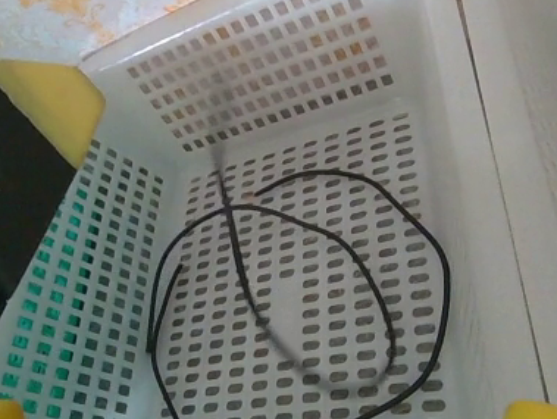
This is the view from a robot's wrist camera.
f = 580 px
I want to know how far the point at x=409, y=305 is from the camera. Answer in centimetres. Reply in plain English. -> About 30.2 cm from the camera.
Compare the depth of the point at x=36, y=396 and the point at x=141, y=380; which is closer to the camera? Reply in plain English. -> That would be the point at x=36, y=396.
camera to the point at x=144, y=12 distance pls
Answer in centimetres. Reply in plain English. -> About 37.2 cm.
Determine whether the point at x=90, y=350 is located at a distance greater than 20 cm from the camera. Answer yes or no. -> yes
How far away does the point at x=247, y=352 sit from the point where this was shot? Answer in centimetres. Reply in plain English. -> Depth: 33.6 cm.
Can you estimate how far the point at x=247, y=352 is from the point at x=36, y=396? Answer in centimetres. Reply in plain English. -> I get 11.8 cm.
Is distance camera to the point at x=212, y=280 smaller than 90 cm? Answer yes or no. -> yes
